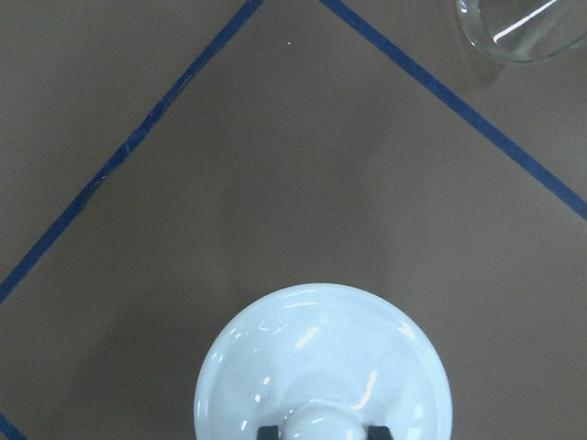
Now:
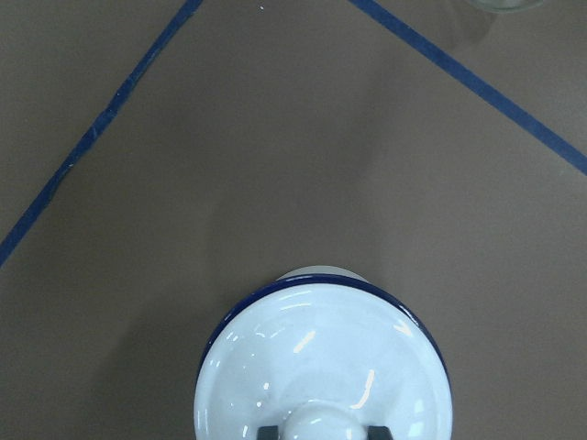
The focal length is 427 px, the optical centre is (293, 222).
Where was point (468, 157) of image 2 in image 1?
[471, 193]
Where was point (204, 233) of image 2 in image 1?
[222, 247]
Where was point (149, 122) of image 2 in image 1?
[179, 142]
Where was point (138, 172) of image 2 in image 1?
[166, 187]
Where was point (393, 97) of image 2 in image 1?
[405, 133]
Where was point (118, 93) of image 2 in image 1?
[152, 113]
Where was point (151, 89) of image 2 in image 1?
[182, 111]
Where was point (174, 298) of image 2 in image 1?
[191, 306]
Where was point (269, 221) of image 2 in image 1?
[283, 240]
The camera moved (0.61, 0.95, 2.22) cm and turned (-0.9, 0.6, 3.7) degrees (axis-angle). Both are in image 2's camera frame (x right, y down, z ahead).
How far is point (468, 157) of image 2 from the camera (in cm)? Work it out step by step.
Match in image 1: (471, 193)
Lens distortion: small
Corrected for the turn = (471, 193) rotated by (0.9, -0.6, -3.7) degrees = (464, 175)
Disparity in y = 175 - 157 = 18 px
Pixels from centre = 175 - 222 = -47 px
Depth = (focal length × move down - pixels from centre × move ahead) / disparity = (427 × 0.95 - (-47) × 2.22) / 18 = (405.65 - (-104.34)) / 18 = 509.99 / 18 = 28.3 cm
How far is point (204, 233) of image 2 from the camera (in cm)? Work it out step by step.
Match in image 1: (222, 247)
Lens distortion: small
Corrected for the turn = (222, 247) rotated by (0.9, -0.6, -3.7) degrees = (219, 245)
Disparity in x = 219 - 204 = 15 px
Pixels from centre = 219 - 293 = -74 px
Depth = (focal length × move right - pixels from centre × move ahead) / disparity = (427 × 0.61 - (-74) × 2.22) / 15 = (260.47 - (-164.28)) / 15 = 424.75 / 15 = 28.3 cm
